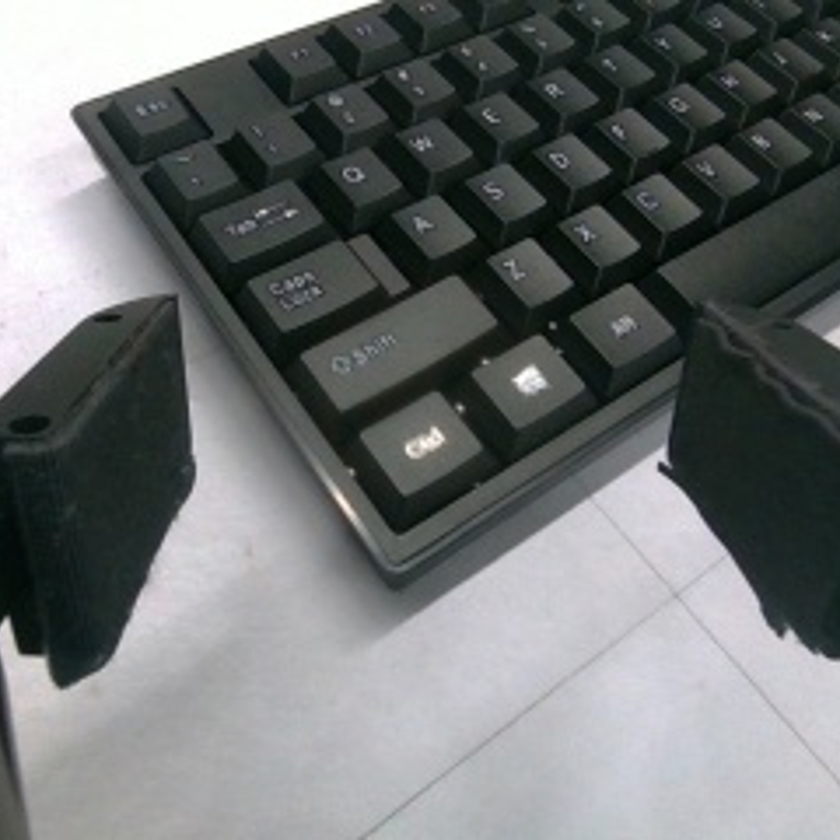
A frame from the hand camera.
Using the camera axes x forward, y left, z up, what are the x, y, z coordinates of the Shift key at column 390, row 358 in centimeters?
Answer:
[13.6, -0.1, 1.1]
